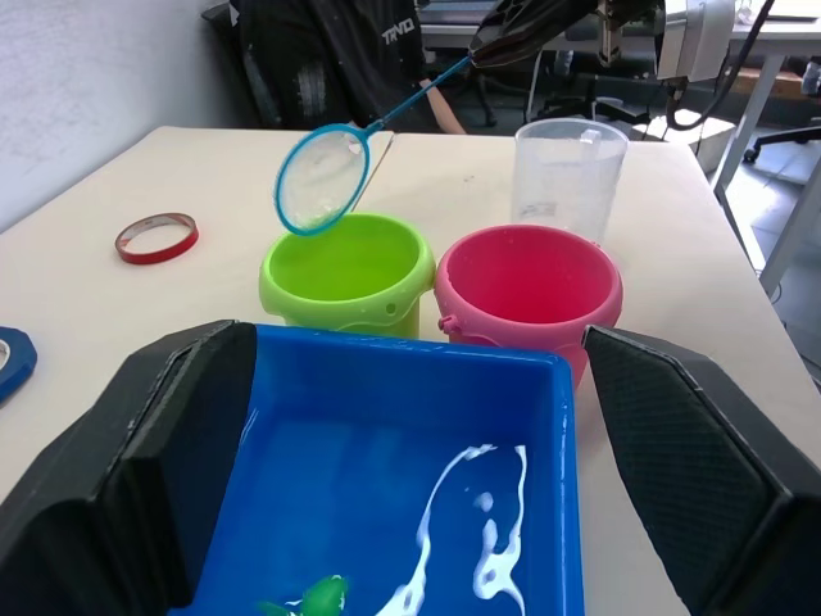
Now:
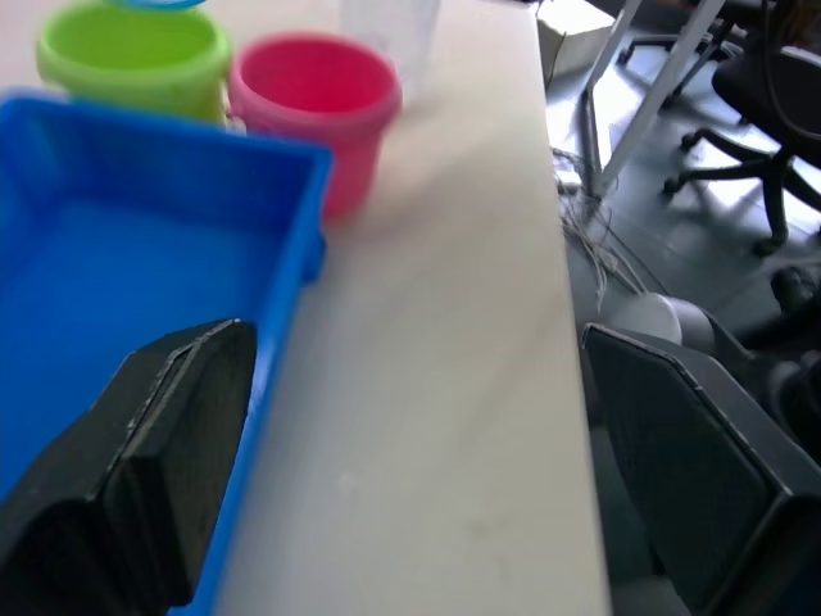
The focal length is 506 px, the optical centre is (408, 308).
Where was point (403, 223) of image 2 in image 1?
hidden
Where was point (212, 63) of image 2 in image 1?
[420, 276]
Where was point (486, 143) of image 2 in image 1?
[692, 301]
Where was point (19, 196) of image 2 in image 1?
hidden
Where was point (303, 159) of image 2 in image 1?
[538, 370]
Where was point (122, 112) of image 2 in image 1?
[340, 337]
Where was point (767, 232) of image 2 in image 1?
out of view
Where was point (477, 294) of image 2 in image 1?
hidden
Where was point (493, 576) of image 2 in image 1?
out of view
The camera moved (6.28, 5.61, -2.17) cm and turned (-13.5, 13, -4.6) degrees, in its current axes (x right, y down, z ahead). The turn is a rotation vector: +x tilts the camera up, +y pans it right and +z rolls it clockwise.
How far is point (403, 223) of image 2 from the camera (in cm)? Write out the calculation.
Same point in image 1: hidden, so can't triangulate
Depth ~ 35.4 cm
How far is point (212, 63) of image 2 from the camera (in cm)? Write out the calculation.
Same point in image 1: (420, 276)
Lens distortion: small
With the camera's turn undone = (420, 276) rotated by (13.5, -13, 4.6) degrees = (309, 146)
Parallax in x = 309 - 212 = 97 px
Pixels from centre = 309 - 408 = -99 px
Depth = (focal length * move right - pixels from centre * move ahead) / parallax = (506 * 6.28 - (-99) * (-2.17)) / 97 = (3177.68 - 214.83) / 97 = 2962.85 / 97 = 30.5 cm
